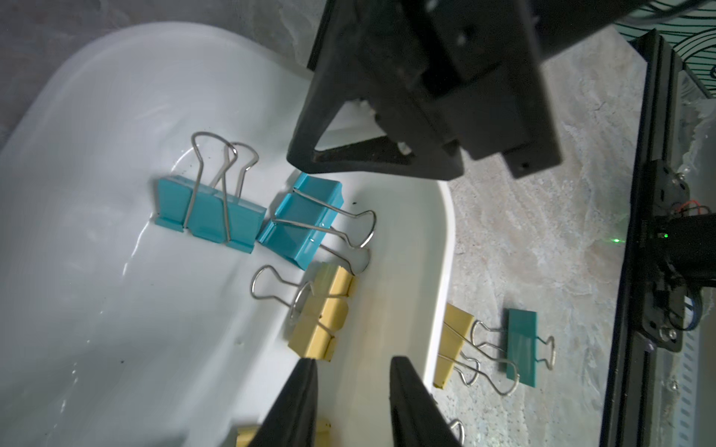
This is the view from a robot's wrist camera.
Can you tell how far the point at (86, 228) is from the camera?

11 centimetres

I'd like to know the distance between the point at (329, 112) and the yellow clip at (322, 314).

10 centimetres

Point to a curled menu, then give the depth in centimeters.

curled menu not found

